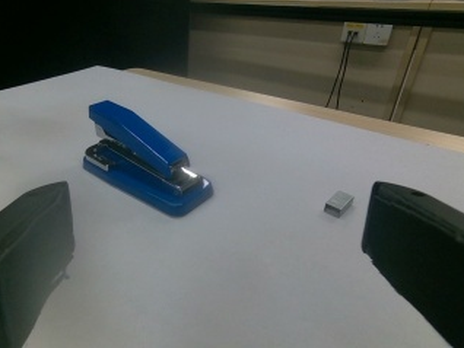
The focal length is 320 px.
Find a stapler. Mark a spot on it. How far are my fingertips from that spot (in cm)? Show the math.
Where the fingertips would meet: pixel (212, 191), depth ≈ 11.2 cm
Stapler: pixel (134, 159), depth ≈ 27.8 cm
Forward = object depth − fingertip depth = 27.8 − 11.2 = 16.6 cm
Right of the fingertips ≈ -5.5 cm
Down from the fingertips ≈ -1.8 cm
Total distance = √(forward² + right² + down²) = √(16.6² + (-5.5)² + (-1.8)²) = 17.6 cm
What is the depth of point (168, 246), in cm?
22.0
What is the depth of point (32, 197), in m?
0.072
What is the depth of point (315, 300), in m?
0.180
